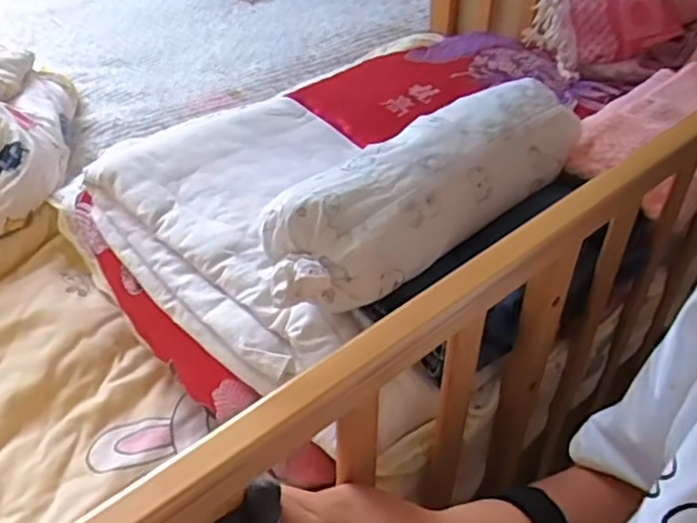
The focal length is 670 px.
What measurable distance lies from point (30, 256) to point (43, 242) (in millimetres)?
23

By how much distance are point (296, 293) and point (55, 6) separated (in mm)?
1194

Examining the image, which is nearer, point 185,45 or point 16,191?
point 16,191

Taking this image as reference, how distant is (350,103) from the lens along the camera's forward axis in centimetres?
82.5

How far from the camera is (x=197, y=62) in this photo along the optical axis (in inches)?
47.89

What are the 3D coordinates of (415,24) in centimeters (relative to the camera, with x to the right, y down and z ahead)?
(14.1, -49.8, 140.1)

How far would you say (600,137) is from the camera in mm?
642

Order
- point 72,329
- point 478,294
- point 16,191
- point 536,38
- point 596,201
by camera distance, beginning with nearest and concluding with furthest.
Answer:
point 478,294 → point 596,201 → point 72,329 → point 16,191 → point 536,38

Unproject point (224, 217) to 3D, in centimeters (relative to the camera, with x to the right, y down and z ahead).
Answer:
(-12.3, -4.3, 66.2)

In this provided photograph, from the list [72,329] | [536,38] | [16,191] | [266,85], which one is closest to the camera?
[72,329]

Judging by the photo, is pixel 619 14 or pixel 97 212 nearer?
pixel 97 212

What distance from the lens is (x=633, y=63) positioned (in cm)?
85.8

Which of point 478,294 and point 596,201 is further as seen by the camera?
point 596,201

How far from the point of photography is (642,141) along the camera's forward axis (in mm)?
651

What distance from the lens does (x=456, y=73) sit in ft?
2.943

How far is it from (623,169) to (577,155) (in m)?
0.193

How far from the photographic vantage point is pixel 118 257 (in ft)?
2.269

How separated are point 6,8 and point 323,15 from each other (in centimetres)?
64.1

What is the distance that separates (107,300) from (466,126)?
0.457 m

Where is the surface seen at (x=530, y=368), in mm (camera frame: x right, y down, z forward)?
(149, 88, 545)

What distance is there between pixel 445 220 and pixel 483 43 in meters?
0.535

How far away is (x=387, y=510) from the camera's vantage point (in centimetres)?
38.3

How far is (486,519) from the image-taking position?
1.292ft
